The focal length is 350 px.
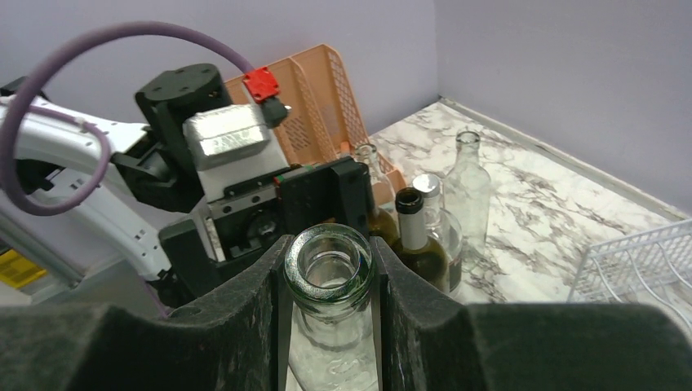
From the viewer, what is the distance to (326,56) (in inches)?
29.92

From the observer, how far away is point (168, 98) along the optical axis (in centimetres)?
24.6

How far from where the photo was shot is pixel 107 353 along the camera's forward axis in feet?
0.120

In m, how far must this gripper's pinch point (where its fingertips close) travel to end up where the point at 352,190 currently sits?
0.108

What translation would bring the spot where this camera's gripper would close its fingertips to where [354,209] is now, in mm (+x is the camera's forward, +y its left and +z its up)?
(111, -10, 10)

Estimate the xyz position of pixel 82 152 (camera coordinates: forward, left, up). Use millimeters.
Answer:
(345, 261, 44)

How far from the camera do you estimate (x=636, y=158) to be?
630mm

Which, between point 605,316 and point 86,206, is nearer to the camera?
point 605,316

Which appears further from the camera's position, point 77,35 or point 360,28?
point 360,28

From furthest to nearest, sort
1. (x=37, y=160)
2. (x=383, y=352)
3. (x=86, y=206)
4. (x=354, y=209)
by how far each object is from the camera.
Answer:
(x=86, y=206) > (x=37, y=160) > (x=354, y=209) > (x=383, y=352)

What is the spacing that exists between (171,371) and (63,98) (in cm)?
77.3

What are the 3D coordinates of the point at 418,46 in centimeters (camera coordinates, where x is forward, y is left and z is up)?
(93.1, -18.6, 40.1)

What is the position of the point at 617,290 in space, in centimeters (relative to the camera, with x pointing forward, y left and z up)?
(52.6, -40.5, -14.0)

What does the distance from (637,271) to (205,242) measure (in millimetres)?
603

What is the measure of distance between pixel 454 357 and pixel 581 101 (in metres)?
0.787

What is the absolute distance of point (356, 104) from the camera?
735mm

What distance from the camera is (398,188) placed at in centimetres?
71.5

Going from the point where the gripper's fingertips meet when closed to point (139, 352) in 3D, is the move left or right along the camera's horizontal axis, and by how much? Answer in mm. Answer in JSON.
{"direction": "left", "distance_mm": 20}

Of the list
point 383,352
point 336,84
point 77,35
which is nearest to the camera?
point 383,352

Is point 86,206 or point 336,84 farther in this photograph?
point 336,84

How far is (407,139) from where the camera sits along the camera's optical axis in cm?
90.6

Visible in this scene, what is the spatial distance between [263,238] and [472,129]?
29.60 inches

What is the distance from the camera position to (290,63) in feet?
2.417

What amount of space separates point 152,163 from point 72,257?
64.6 centimetres

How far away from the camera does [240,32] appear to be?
70.7cm

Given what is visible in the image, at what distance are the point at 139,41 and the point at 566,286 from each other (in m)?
0.836

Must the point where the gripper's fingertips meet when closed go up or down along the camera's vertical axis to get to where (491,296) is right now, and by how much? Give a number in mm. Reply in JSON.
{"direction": "down", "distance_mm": 139}
